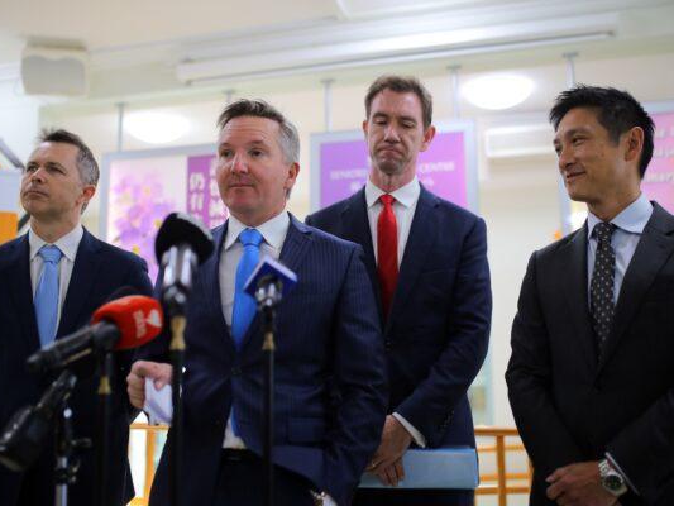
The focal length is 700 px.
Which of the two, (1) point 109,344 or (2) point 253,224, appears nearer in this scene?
(1) point 109,344

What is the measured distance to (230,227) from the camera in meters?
1.88

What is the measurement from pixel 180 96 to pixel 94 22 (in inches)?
35.0

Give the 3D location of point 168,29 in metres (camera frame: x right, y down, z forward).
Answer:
(-1.17, -1.55, 4.80)

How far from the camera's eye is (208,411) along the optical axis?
1.62 m

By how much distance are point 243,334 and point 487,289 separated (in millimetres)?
823

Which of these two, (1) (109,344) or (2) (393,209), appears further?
(2) (393,209)

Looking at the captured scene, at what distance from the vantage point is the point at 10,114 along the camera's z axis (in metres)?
5.45

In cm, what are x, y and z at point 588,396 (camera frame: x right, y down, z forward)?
(68, 39, 188)

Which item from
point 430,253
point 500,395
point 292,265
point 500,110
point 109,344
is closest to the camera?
point 109,344

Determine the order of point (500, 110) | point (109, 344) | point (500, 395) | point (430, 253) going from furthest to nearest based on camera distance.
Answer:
point (500, 395) → point (500, 110) → point (430, 253) → point (109, 344)

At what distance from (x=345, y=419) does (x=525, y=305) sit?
0.75 metres

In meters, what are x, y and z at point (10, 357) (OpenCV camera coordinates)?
(-0.98, 0.31, 2.07)

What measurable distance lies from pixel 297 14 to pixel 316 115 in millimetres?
1450

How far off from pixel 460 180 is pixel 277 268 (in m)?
3.28

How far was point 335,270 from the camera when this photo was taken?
5.91 feet

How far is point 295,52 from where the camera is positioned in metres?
4.85

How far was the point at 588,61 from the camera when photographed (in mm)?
4762

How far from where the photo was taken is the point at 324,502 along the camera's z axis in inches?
62.7

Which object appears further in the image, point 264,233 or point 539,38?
point 539,38

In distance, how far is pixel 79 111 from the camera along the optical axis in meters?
5.57

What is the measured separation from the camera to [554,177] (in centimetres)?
768

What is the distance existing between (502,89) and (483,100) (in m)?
0.21
